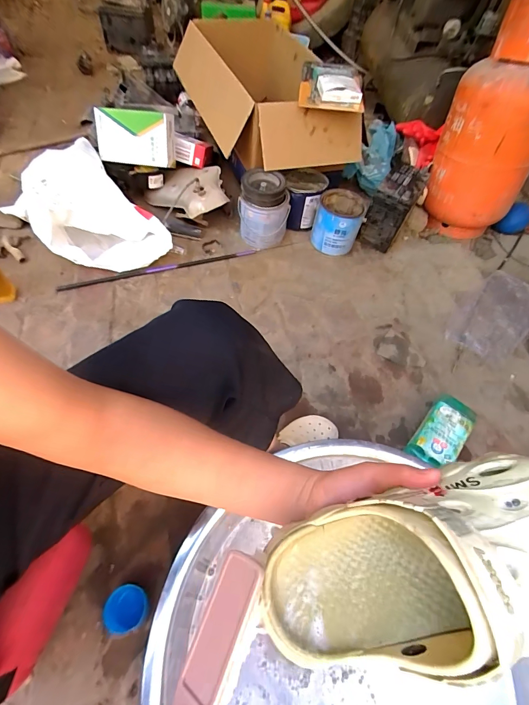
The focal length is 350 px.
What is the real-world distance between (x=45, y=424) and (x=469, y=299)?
1.19 metres

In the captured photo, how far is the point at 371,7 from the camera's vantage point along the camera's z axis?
1776 mm

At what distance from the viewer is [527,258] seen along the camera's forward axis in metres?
1.26

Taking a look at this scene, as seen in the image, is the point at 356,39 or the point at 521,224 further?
the point at 356,39

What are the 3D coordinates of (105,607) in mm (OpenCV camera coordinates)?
(-274, 442, 609)

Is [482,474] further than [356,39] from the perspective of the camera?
No

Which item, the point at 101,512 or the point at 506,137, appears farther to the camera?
the point at 506,137

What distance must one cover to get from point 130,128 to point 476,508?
54.02 inches

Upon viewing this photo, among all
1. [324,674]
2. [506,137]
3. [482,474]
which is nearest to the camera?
[482,474]

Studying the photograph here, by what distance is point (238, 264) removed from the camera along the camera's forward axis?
1.17 metres

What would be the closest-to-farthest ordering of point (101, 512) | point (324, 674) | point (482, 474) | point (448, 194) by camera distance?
point (482, 474)
point (324, 674)
point (101, 512)
point (448, 194)

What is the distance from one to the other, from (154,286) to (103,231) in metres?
0.23

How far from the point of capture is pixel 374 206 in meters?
1.12

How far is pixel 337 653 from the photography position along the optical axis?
0.752 feet

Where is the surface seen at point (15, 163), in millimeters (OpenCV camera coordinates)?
(-966, -734, 1363)

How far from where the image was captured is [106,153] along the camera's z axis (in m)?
1.25

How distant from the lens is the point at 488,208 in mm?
1184

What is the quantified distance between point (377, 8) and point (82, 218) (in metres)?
1.77

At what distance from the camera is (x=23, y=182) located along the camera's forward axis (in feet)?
3.58

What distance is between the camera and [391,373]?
3.128ft

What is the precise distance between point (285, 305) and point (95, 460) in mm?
835

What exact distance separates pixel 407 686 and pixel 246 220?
3.812ft

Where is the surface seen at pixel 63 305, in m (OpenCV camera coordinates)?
(-0.575, -0.136, 1.006)
